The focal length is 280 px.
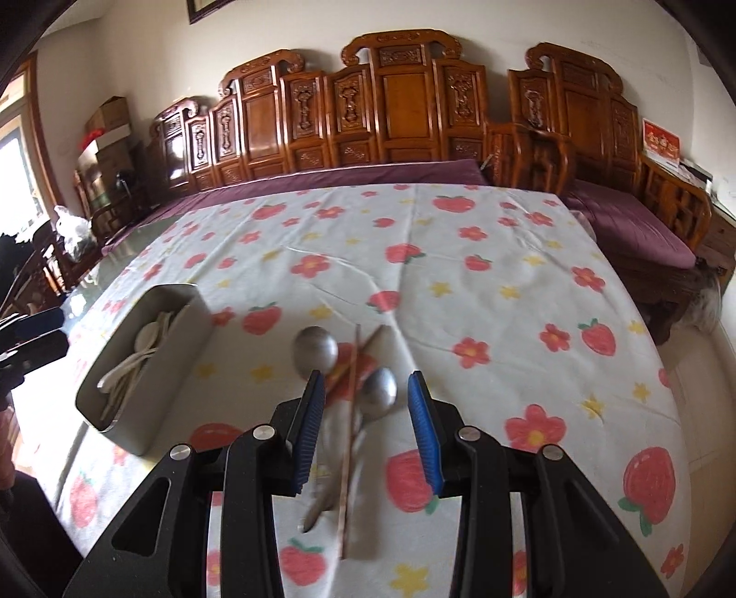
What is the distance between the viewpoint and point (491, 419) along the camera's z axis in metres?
0.20

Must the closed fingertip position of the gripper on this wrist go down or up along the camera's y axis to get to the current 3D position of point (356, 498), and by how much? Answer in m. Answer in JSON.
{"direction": "down", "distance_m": 0.095}

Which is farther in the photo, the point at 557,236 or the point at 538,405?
the point at 557,236

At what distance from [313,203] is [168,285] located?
344mm

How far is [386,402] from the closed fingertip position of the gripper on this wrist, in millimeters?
101

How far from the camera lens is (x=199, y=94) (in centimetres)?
107.7

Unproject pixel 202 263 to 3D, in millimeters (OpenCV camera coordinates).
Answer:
(-292, -83, 442)

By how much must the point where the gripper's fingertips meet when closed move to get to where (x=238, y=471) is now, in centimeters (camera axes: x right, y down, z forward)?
(-3.2, 0.3, -7.3)

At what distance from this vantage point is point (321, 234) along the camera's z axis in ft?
1.46

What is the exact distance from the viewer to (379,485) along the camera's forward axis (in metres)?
0.17

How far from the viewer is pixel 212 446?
0.666ft

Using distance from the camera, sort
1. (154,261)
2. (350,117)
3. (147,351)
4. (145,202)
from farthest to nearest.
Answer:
(145,202)
(350,117)
(154,261)
(147,351)

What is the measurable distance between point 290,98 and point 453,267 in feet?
4.12

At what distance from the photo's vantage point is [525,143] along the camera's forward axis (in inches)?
19.61

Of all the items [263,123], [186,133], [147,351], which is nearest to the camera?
[147,351]

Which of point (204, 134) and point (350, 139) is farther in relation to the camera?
point (204, 134)

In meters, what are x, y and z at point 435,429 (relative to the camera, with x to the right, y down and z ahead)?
(0.021, 0.036, 0.079)

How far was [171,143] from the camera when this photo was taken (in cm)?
124.6

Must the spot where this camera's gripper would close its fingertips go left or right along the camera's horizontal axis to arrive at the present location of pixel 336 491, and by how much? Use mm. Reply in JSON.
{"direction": "left", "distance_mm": 23}

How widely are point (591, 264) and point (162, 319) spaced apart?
2.019 ft

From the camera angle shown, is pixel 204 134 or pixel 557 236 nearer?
pixel 557 236

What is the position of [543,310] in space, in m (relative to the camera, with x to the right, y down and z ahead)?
(0.194, 0.000, 0.268)

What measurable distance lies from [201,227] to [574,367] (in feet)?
2.47

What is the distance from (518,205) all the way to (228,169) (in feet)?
4.72

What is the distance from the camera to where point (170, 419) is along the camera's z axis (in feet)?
0.73

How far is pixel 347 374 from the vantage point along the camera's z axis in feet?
0.81

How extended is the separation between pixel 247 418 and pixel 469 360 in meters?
0.20
